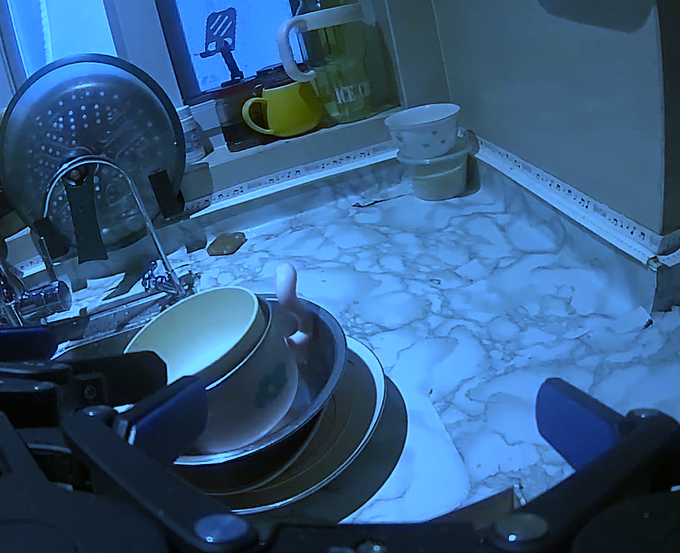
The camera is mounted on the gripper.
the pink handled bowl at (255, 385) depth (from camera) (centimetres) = 30.9
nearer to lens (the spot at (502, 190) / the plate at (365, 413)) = plate at (365, 413)
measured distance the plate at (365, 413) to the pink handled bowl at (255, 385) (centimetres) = 10.0
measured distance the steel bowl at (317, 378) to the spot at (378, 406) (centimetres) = 5.5
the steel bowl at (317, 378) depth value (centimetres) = 34.9
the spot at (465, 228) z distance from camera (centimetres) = 64.1
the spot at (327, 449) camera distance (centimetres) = 34.4
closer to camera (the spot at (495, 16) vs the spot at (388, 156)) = spot at (495, 16)
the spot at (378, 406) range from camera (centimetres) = 36.9
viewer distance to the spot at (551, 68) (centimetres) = 46.5
